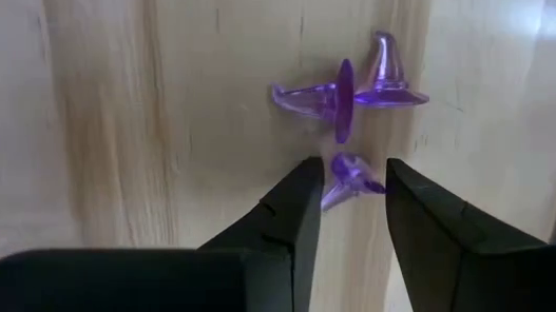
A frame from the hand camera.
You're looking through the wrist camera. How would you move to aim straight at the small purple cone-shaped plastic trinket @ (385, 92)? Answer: right: 1 centimeter, then up: 3 centimeters
